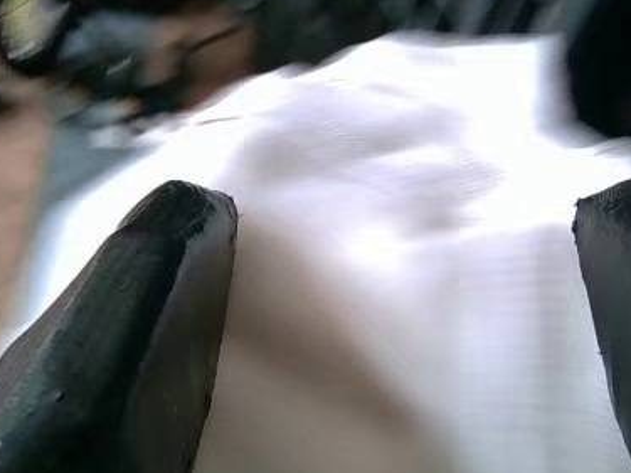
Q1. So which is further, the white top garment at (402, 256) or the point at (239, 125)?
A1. the point at (239, 125)

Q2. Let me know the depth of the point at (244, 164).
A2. about 11.6 centimetres

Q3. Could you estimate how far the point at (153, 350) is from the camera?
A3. about 6.7 centimetres

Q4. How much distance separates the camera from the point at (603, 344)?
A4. about 8.5 centimetres

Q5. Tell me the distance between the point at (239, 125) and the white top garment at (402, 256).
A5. about 4.4 centimetres

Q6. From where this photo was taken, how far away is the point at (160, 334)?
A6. about 6.9 centimetres

